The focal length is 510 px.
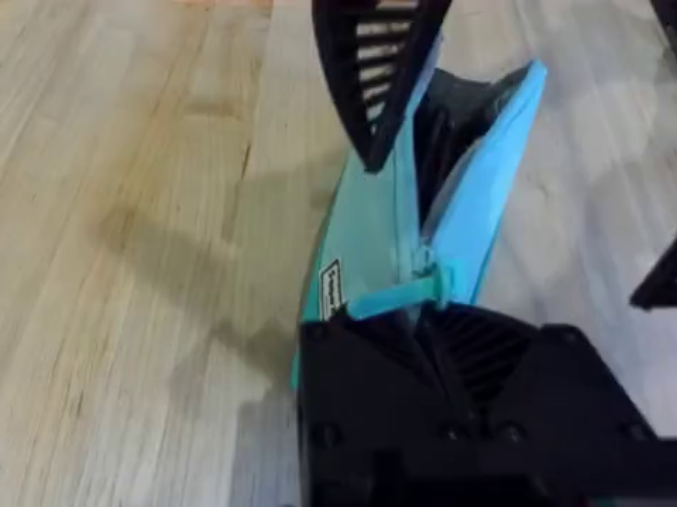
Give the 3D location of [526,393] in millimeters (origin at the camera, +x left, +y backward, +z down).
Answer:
(-43, -122, 32)

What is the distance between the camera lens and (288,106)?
1.184 ft

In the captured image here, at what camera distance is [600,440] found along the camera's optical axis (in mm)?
106

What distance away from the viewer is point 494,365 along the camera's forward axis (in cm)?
13.7

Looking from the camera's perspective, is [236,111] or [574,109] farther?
[574,109]

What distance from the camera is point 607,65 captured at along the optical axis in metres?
0.467

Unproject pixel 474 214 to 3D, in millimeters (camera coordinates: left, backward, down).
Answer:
(-57, -222, -16)

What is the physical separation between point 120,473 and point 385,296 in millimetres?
149

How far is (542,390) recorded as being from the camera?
12.2cm

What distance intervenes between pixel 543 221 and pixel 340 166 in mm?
141

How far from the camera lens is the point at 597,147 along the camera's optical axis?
409 mm

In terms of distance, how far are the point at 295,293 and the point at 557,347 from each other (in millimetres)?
169

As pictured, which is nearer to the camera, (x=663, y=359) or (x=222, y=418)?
(x=222, y=418)

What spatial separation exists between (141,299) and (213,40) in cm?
21.6

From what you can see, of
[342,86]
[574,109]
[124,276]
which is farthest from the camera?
[574,109]

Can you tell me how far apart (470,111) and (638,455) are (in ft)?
0.846

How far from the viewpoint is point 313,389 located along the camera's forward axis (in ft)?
0.418

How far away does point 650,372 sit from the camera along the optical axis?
0.317 meters

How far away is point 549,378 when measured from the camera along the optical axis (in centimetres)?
12.7

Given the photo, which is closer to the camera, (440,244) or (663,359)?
(440,244)

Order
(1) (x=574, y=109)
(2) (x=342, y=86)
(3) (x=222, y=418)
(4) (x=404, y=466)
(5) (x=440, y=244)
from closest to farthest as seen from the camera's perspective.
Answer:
(4) (x=404, y=466), (2) (x=342, y=86), (5) (x=440, y=244), (3) (x=222, y=418), (1) (x=574, y=109)

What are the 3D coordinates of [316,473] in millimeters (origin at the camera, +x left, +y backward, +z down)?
(4, -99, 43)

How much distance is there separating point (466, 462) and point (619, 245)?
314 mm
